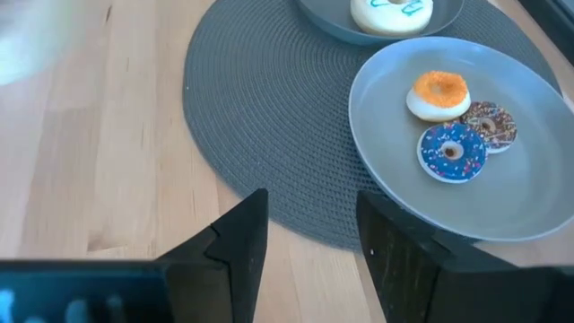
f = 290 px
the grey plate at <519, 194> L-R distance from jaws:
Right 17.3 centimeters.
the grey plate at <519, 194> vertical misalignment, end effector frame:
Down 4.9 centimeters.
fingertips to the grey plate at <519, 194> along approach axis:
10.9 centimeters.
